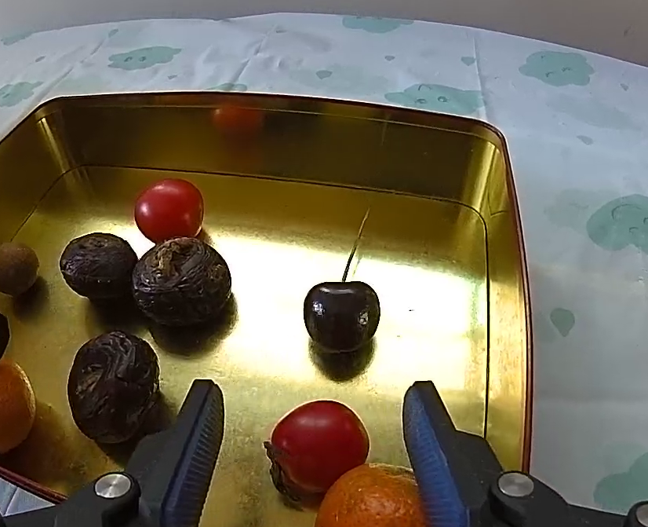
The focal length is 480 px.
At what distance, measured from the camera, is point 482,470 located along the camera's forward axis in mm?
81

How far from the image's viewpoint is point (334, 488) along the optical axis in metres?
0.114

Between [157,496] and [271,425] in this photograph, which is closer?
[157,496]

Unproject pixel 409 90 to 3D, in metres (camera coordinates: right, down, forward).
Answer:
(0.058, -0.116, 0.308)

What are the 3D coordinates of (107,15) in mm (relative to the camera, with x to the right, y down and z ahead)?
(-295, -342, 553)

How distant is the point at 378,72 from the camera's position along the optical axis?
326 millimetres

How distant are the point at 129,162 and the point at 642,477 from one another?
0.284 meters

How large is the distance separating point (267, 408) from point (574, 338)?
12.4 cm

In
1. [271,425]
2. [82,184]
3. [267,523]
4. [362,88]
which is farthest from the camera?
[362,88]

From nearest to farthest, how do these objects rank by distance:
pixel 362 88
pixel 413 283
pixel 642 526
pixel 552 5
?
1. pixel 642 526
2. pixel 413 283
3. pixel 362 88
4. pixel 552 5

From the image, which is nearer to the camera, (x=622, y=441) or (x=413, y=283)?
(x=622, y=441)

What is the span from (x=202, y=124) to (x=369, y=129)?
0.081 metres

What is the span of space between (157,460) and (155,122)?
0.189 m

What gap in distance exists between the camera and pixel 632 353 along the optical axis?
0.170m

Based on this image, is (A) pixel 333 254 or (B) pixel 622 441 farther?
(A) pixel 333 254

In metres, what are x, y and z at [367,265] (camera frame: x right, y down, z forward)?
(0.018, 0.001, 0.205)

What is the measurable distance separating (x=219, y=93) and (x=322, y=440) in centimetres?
16.1

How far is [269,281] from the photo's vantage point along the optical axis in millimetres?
200

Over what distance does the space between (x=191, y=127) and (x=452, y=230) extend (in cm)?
13.5

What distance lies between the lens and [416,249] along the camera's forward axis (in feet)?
0.689

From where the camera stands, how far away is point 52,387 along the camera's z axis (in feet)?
0.543

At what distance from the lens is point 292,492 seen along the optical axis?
14.0 cm

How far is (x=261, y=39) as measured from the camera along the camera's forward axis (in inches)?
14.39
